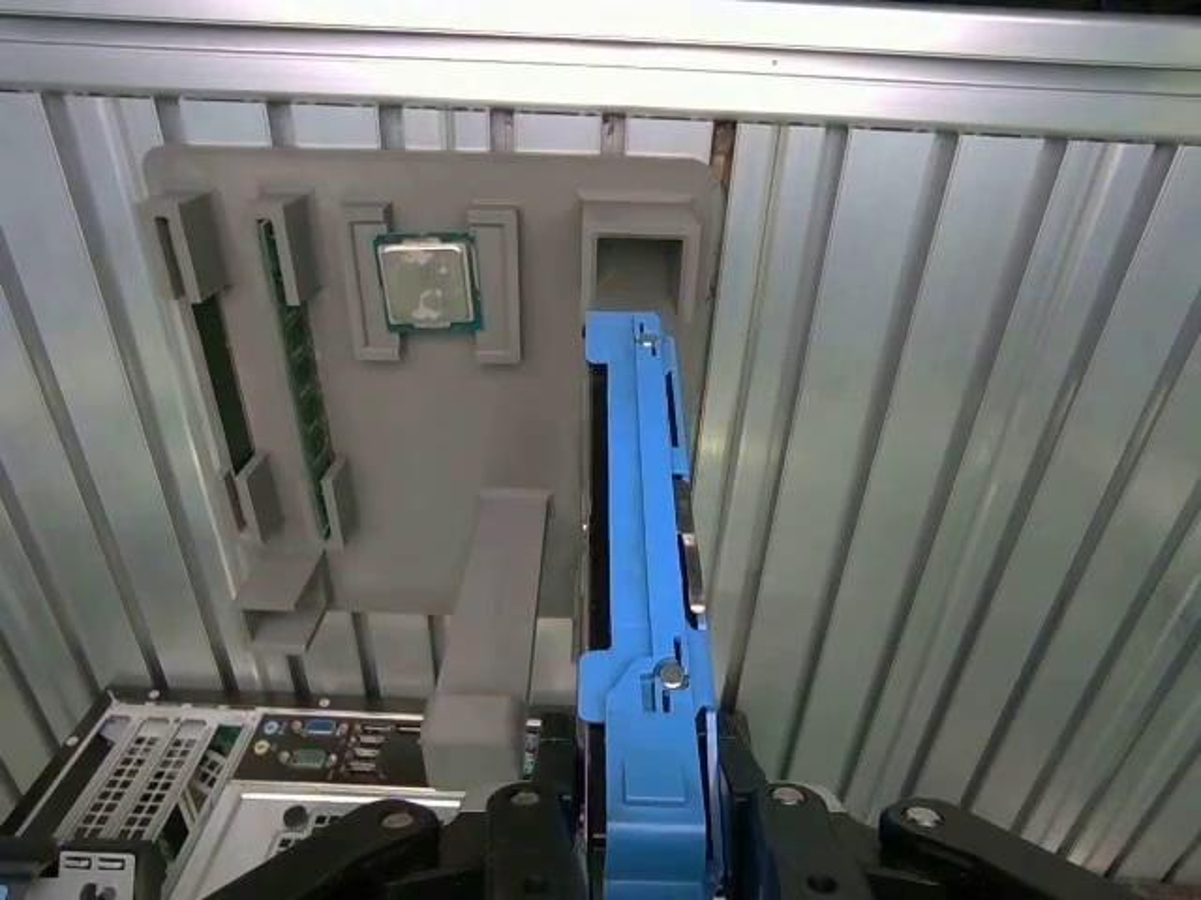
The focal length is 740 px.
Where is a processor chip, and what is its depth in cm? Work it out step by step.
Pixel: (426, 270)
Opposite edges: (426, 235), (429, 329)
Apparent span = sqrt((429 - 426)**2 + (329 - 235)**2) = 94 px
Physical span ~ 3.5 cm
Depth = focal length * physical span / apparent span = 740 * 3.5 / 94 = 27.6 cm
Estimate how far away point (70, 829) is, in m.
0.341
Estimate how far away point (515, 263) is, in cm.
27.3
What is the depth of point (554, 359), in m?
0.300
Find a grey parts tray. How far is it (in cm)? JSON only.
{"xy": [368, 435], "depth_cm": 32.1}
